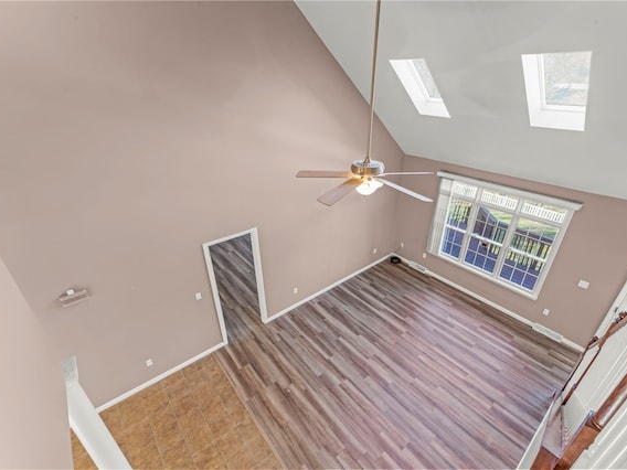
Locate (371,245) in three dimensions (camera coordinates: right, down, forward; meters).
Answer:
(1.40, 0.25, 6.88)

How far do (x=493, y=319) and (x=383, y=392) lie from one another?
2.90 meters

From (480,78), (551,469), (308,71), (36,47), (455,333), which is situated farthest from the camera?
(455,333)

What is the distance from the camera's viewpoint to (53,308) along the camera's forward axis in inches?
130

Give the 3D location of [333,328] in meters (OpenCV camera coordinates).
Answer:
(0.40, 1.74, 5.39)

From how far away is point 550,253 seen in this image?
16.2ft

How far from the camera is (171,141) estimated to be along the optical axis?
11.3 feet

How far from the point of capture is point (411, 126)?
5.26 m

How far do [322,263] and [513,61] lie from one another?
14.1 ft

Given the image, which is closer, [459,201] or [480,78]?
[480,78]

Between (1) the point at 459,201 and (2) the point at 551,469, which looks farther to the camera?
(1) the point at 459,201

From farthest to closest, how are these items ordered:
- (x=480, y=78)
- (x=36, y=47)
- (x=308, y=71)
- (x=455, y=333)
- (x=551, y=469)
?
(x=455, y=333)
(x=308, y=71)
(x=480, y=78)
(x=36, y=47)
(x=551, y=469)

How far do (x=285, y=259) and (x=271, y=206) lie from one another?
108 cm

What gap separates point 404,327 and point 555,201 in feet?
10.9

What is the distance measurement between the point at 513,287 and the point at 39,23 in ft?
24.5

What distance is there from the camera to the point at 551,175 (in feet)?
14.4

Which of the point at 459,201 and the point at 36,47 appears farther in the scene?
the point at 459,201

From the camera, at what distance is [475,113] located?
3.94m

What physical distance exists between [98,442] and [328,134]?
4.55m

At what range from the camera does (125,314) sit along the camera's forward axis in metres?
3.83

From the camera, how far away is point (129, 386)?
14.0 ft

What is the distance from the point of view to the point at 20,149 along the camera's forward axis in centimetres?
271

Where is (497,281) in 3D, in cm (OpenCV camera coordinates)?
(374, 95, 572)
